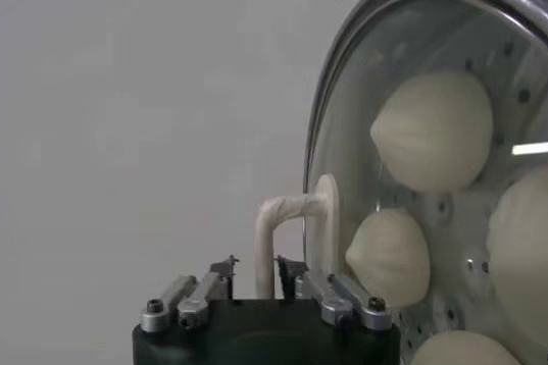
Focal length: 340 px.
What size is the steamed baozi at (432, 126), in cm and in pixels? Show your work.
Actual size: about 7.2 cm
Endpoints: (432, 72), (432, 193)
Apparent size = 193 - 72 = 121 px
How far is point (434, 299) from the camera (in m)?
0.234
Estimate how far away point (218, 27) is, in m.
0.488
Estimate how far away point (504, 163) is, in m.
0.176
